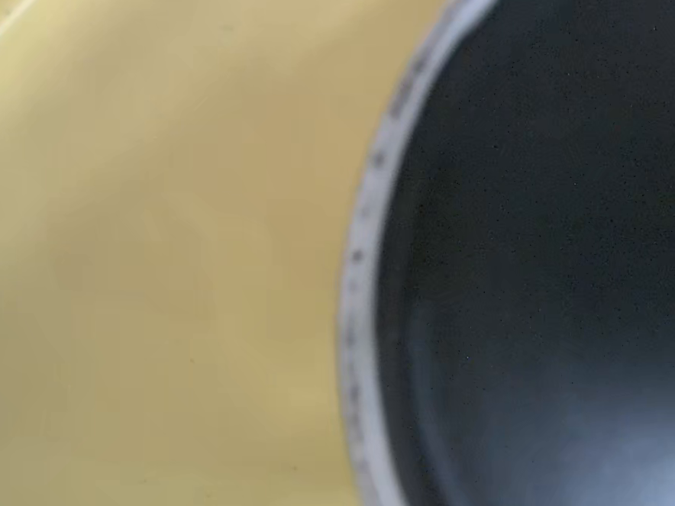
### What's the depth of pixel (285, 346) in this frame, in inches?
6

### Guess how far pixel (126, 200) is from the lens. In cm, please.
16

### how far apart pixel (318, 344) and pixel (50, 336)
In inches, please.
3

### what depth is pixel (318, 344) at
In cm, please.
14

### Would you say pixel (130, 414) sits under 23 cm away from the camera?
yes

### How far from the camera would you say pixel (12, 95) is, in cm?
17

